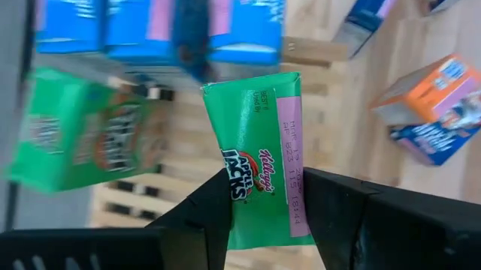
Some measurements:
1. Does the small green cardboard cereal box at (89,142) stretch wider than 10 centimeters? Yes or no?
No.
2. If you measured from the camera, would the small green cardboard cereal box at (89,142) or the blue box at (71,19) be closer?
The blue box.
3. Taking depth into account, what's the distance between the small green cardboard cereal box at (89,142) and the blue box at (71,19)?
7.6 centimeters.
